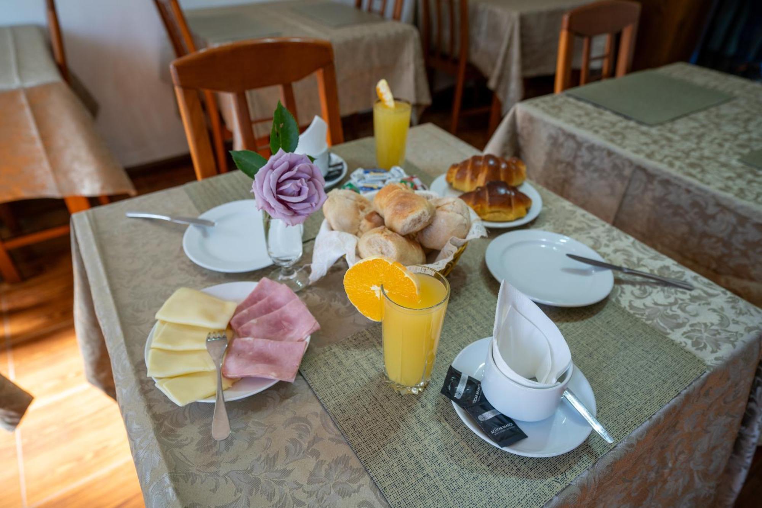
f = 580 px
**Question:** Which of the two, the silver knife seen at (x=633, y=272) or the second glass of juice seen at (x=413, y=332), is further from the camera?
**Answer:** the silver knife

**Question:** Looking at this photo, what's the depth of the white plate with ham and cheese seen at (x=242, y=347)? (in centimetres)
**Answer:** ~64.5 cm

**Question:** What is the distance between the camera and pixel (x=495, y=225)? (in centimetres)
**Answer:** ~86.1 cm

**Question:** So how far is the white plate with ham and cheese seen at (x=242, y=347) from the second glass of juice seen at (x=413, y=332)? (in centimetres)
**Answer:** ~19.9 cm

